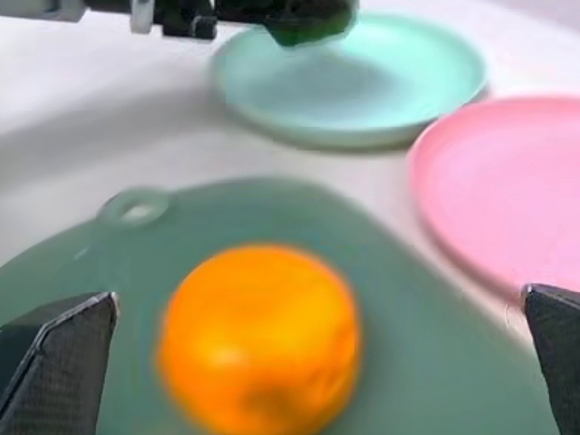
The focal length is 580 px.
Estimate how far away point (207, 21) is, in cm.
30.9
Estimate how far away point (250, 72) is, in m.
0.435
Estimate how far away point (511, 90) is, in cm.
40.7
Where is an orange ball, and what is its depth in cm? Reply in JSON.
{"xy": [261, 331], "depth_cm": 18.1}
